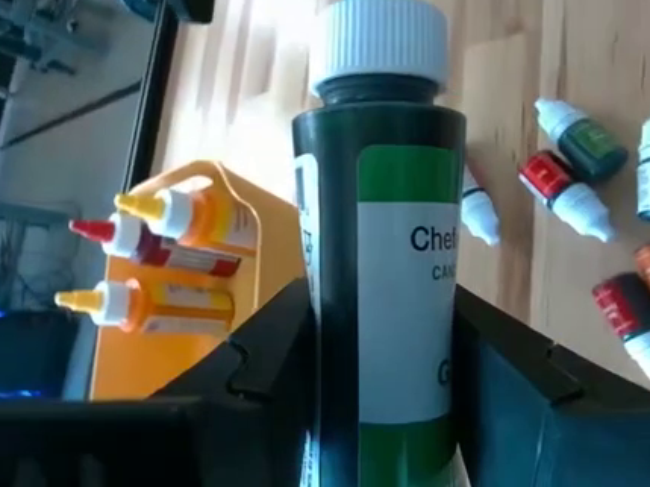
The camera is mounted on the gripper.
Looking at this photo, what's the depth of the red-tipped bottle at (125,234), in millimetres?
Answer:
Roughly 318 millimetres.
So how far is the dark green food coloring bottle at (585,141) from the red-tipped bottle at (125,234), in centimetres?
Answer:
Roughly 27.1 centimetres.
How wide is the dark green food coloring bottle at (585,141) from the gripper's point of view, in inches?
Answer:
Roughly 0.7 inches.
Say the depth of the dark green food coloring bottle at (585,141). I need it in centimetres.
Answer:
Roughly 20.9 centimetres.
